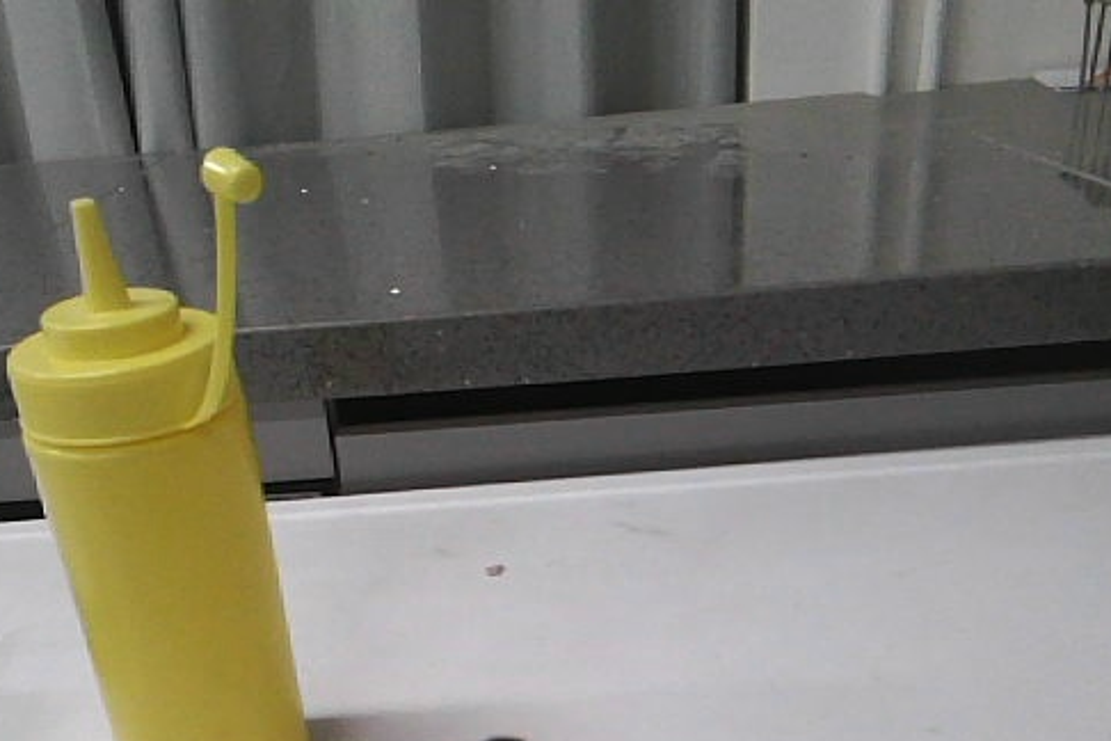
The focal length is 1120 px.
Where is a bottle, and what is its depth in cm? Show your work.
Location: (124, 383)
Endpoints: (46, 508), (262, 489)
Size in pixels = √((262 − 46)² + (508 − 489)²) = 217 px
Real size ≈ 6.1 cm
Distance from the camera = focal length × real size ÷ size in pixels = 1120 × 6.1 ÷ 217 = 31.5 cm
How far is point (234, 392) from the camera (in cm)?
32.8
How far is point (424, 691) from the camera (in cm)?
44.1
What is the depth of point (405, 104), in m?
1.104
